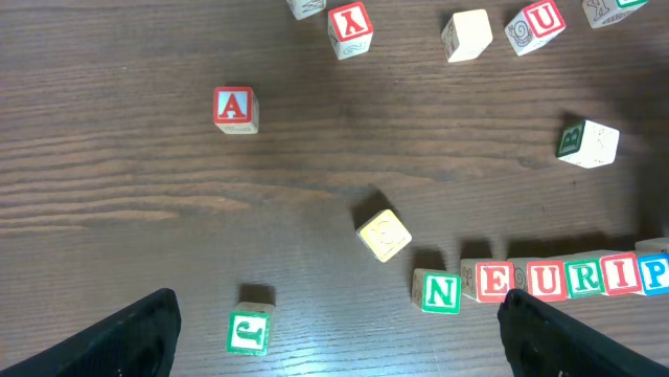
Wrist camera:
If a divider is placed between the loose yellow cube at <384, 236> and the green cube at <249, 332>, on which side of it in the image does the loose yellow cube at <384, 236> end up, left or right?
Right.
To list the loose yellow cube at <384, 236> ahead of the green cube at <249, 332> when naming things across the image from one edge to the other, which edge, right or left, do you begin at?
Right.
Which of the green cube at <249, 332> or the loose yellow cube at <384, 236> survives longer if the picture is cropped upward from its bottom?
The loose yellow cube.
